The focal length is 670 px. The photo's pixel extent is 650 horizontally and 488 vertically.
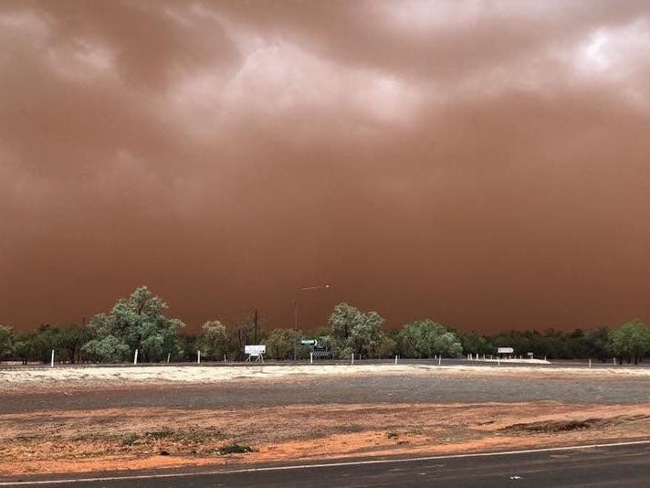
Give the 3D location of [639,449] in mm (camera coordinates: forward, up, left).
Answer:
(20219, -6219, -9544)

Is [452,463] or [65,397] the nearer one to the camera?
[452,463]

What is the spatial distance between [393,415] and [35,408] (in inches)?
807

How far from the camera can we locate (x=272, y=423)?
31.0 metres

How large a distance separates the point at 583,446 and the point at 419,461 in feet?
20.2

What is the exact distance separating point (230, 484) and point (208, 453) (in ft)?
23.8

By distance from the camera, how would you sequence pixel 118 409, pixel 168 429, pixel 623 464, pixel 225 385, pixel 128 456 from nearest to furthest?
1. pixel 623 464
2. pixel 128 456
3. pixel 168 429
4. pixel 118 409
5. pixel 225 385

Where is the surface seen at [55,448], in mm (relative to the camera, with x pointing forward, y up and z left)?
(24031, -7359, 9730)

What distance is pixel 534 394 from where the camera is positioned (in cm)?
4741

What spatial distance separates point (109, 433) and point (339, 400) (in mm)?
17463

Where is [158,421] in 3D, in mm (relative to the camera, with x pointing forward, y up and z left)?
(31547, -8407, 7889)

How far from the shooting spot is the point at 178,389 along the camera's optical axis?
5047 cm

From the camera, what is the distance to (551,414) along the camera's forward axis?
3234 cm

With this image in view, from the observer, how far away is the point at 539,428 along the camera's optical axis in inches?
1076

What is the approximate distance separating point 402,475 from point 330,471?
197 cm

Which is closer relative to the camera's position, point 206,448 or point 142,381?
point 206,448

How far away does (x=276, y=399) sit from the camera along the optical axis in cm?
4325

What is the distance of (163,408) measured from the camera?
122ft

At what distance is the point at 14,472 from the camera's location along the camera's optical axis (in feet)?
59.9

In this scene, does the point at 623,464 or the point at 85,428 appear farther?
the point at 85,428

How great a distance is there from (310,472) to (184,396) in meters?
30.0

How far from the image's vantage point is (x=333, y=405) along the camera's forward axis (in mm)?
39312

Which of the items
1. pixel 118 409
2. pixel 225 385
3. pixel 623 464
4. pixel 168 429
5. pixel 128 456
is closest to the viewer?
pixel 623 464
